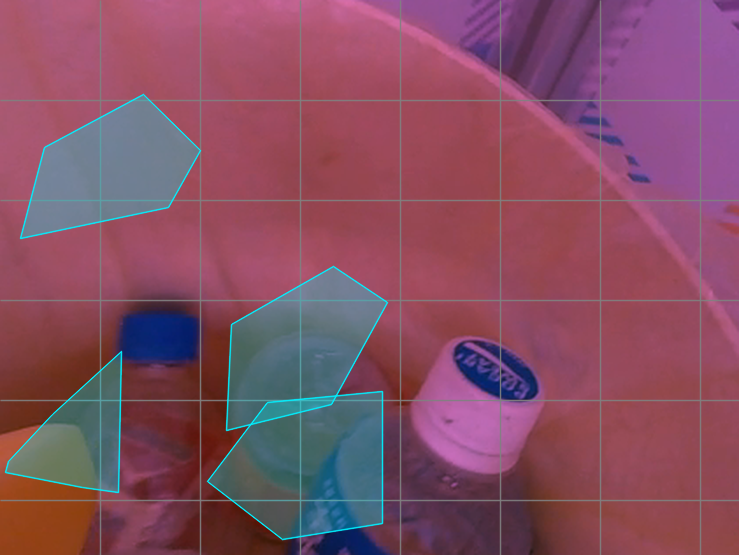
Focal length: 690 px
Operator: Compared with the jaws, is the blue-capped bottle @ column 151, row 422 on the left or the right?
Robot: left
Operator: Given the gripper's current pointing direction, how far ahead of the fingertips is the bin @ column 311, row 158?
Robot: 11.3 centimetres
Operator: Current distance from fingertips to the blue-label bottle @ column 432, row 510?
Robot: 9.4 centimetres
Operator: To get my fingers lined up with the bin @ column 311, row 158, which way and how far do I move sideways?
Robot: 3.4 centimetres left
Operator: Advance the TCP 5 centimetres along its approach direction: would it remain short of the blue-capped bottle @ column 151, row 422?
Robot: yes
